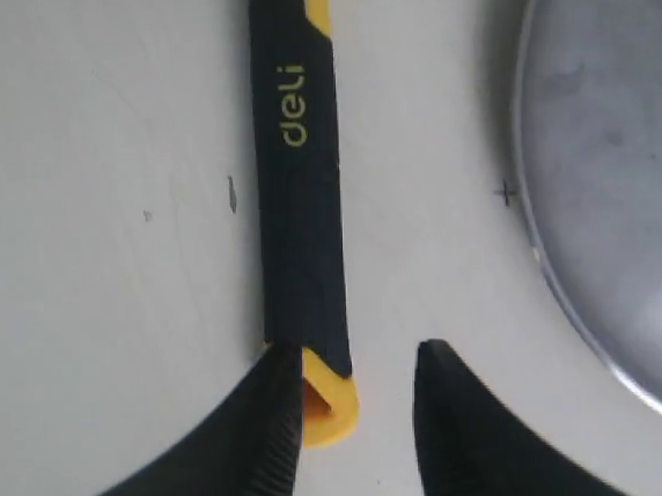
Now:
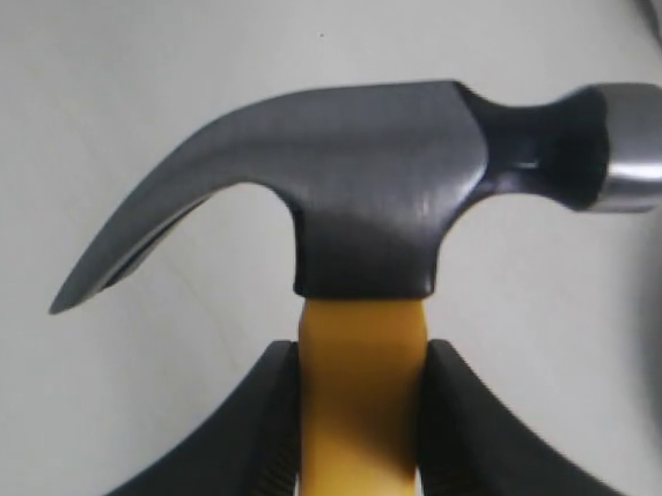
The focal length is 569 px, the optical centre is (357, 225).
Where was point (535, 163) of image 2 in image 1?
moved
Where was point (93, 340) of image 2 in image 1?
out of view
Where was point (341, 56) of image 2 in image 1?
out of view
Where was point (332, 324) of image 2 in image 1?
moved
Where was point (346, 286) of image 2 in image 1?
moved
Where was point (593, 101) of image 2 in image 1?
moved
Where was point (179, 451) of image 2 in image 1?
on the gripper
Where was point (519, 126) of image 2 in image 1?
moved
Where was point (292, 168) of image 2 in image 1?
moved
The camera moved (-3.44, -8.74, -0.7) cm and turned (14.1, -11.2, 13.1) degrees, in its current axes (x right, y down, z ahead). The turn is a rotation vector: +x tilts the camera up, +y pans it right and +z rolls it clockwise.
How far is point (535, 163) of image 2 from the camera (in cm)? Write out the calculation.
Match in image 1: it moved, so can't triangulate
Estimated depth ≈ 8.9 cm
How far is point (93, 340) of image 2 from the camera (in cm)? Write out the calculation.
Match in image 1: out of view, so can't triangulate
Estimated depth ≈ 25.8 cm
